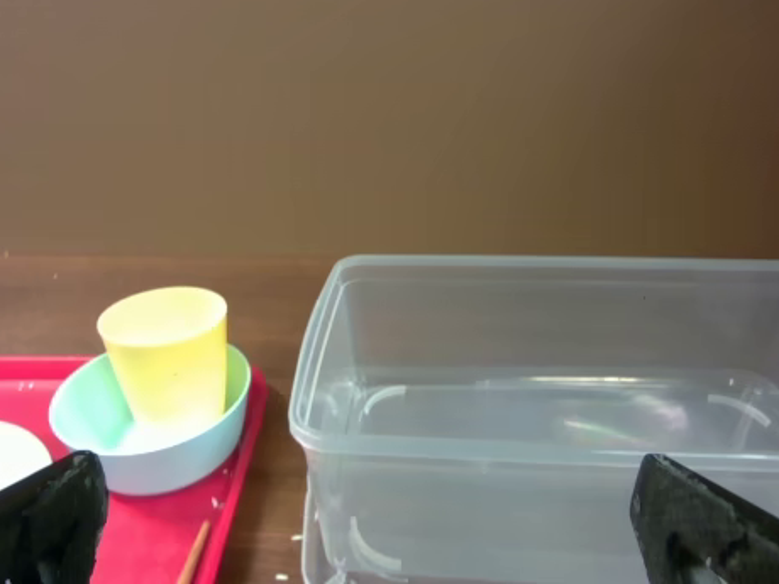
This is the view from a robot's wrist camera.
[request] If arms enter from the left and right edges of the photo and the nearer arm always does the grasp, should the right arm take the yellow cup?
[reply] No
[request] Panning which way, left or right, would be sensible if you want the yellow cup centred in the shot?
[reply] Left
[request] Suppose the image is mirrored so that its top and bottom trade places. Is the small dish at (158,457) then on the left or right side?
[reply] Left
